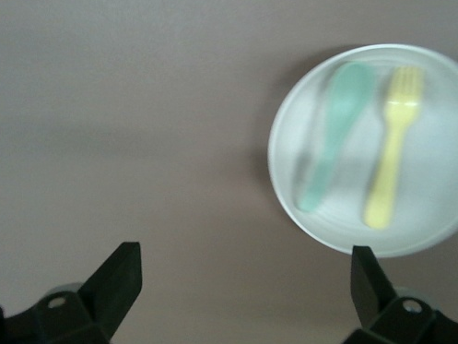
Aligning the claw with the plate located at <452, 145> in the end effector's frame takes 0.18 metres to the right and 0.03 metres up.
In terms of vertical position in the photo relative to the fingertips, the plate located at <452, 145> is further up.
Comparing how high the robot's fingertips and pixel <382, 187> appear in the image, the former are lower.
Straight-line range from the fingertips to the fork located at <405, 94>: 0.22 metres.
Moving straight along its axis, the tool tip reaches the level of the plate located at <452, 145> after 0.17 metres.
